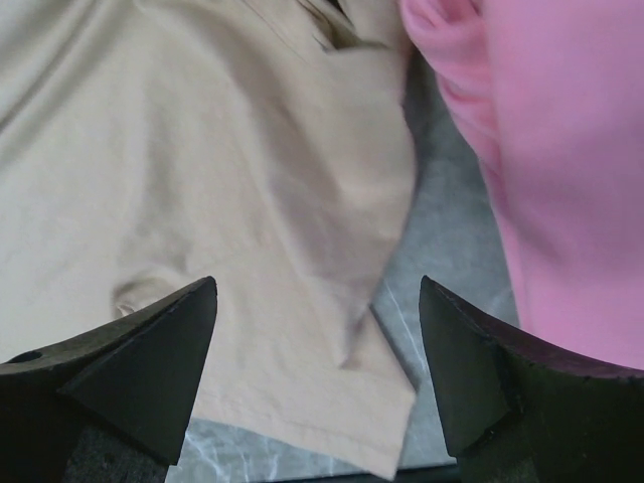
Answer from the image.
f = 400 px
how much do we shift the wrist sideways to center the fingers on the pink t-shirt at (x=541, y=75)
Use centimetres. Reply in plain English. Seen from the wrist camera, the pink t-shirt at (x=541, y=75) is offset from the fingertips by 7.7 cm to the right.
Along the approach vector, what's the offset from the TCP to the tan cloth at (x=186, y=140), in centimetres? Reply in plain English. Measured along the approach axis, the fingertips are short of the tan cloth at (x=186, y=140) by 10.7 cm.
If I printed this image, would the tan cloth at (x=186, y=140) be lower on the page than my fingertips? No.
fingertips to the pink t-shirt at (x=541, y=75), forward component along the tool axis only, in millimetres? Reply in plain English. Along where the gripper points, the separation between its tips and the pink t-shirt at (x=541, y=75) is 47 mm.
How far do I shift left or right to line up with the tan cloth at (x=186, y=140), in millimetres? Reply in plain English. The side offset from the fingertips to the tan cloth at (x=186, y=140) works out to 78 mm to the left.
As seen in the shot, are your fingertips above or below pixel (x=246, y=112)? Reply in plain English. The fingertips appear below pixel (x=246, y=112) in the shot.
